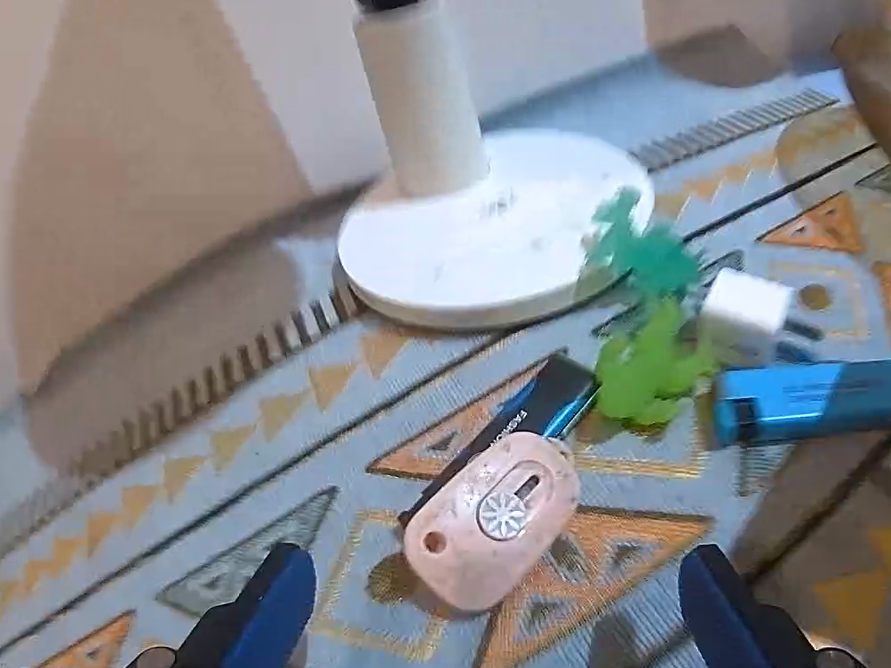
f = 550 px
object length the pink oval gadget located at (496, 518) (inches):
2.3
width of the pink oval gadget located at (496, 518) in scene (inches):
1.3
